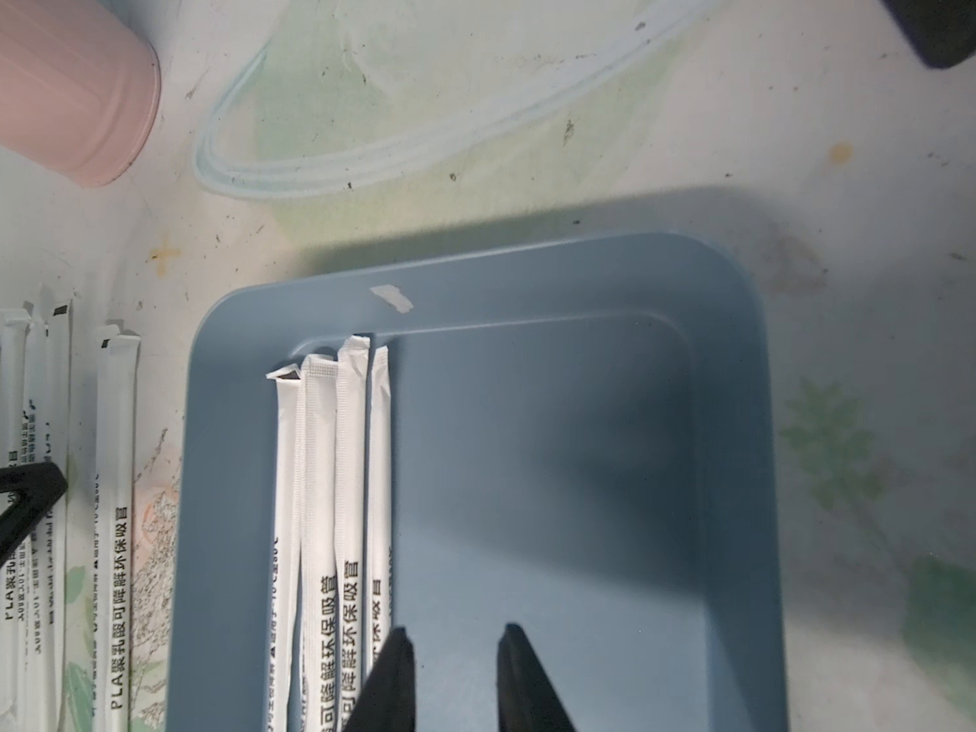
How far is it, along the gripper's heading, from the fingertips to the storage box at 589,461 (inches)? Reply in plain English. Answer: The forward offset of the storage box at 589,461 from the gripper's fingertips along the gripper's pointing direction is 2.5 inches.
Which direction, left or right, aligns the end effector with the storage box at 589,461? Reply in plain English. Answer: Compared with the jaws, the storage box at 589,461 is off to the right.
